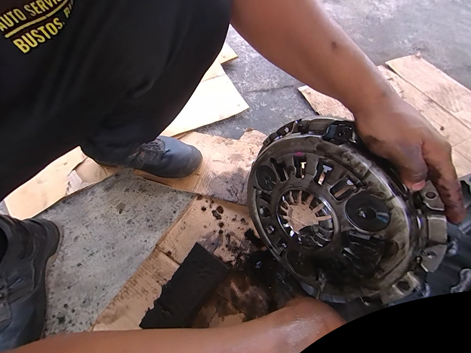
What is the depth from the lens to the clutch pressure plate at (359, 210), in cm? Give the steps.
Edge pixels: (248, 210), (444, 210)
True size parallel to the image plane: about 32.2 cm
Apparent size = 444 - 248 = 196 px
Focal length: about 200 px
Distance = focal length * true size / apparent size = 200 * 32.2 / 196 = 32.9 cm
